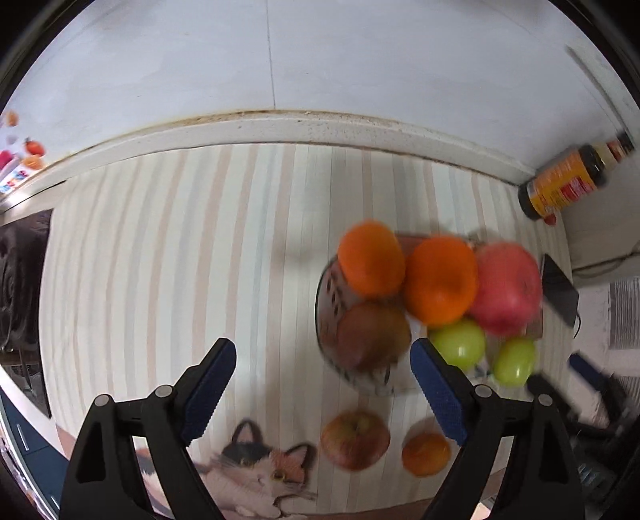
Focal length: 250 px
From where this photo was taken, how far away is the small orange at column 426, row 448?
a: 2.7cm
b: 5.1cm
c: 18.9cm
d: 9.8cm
c: 18.9cm
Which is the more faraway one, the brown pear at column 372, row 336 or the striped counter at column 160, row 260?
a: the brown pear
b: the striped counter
b: the striped counter
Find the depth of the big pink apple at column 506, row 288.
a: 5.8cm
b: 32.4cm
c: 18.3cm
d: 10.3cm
c: 18.3cm
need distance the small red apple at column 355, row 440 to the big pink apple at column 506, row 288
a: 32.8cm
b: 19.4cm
b: 19.4cm
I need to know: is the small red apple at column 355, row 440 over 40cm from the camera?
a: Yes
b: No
b: No
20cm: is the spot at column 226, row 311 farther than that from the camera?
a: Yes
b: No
a: Yes
